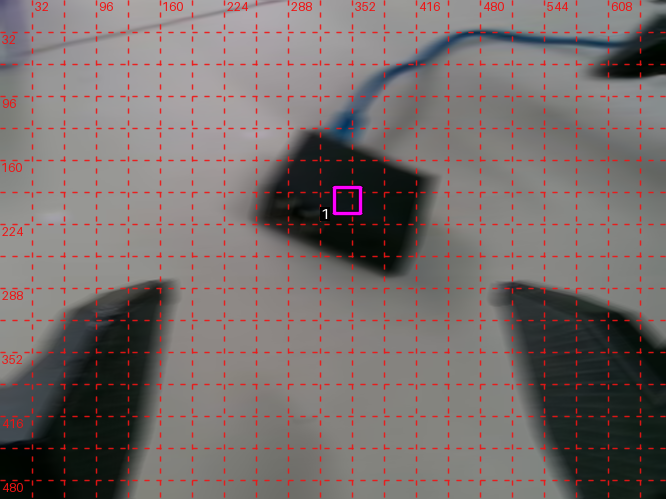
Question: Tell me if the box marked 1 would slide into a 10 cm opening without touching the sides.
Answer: yes

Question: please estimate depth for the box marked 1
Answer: 17.8 cm

